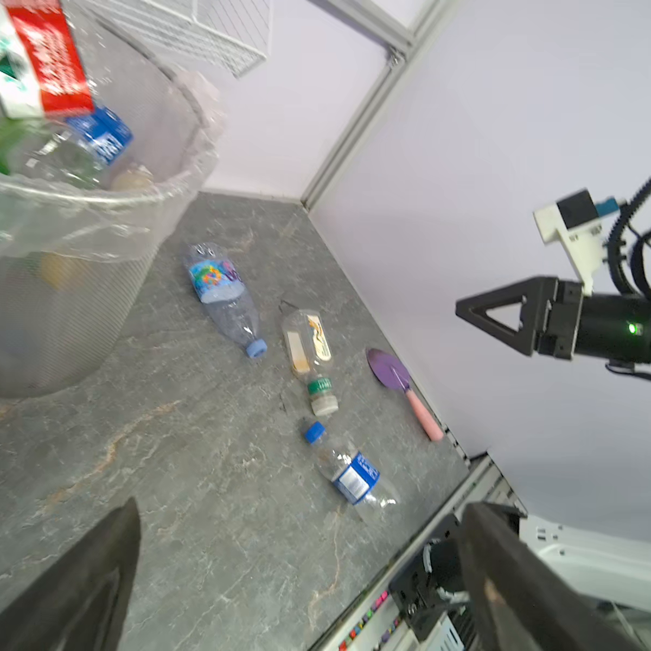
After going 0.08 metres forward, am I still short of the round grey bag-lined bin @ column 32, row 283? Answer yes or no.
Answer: yes
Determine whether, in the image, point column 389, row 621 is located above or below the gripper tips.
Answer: below
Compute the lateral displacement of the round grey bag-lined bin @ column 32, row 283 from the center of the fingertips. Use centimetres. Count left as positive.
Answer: 18.8
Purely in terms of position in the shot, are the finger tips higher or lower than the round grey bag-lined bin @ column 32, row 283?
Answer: lower
